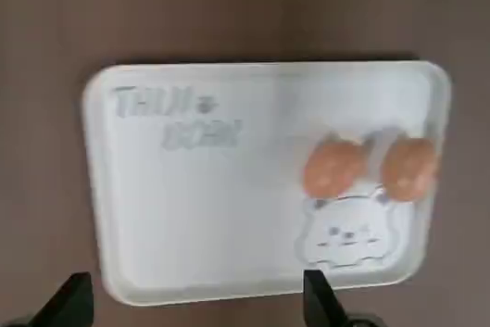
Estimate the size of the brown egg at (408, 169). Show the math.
Actual size ≈ 5.6 cm
Opposite edges: (407, 201), (410, 138)
Size in pixels = √((410 − 407)² + (201 − 138)²) = 63 px
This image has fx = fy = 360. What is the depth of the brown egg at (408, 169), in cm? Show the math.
Depth = focal length × actual size / size in pixels = 360 × 5.6 / 63 = 32.0 cm
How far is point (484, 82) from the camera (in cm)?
32.3
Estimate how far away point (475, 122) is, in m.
0.33
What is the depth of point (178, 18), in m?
0.28
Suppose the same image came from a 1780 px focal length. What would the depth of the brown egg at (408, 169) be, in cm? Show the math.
Depth = focal length × actual size / size in pixels = 1780 × 5.6 / 63 = 158.2 cm
